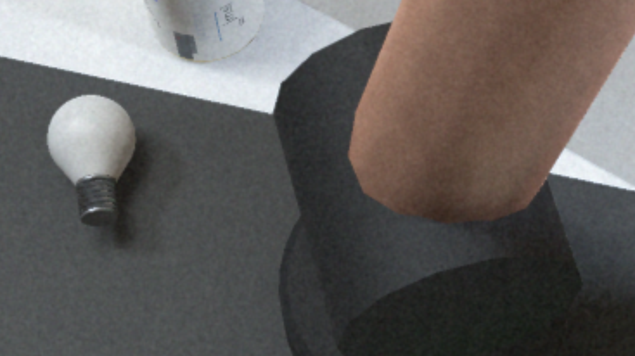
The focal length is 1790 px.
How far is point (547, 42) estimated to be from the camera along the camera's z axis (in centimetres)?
51.3

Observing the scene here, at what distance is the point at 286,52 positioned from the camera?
0.821 m

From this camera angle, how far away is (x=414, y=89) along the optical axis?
563 millimetres

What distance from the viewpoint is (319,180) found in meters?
0.639

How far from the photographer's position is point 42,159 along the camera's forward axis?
802 millimetres

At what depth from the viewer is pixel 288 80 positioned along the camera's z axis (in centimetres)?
65.9

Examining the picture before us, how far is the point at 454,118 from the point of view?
1.827 feet

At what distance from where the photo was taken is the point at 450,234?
1.983 feet
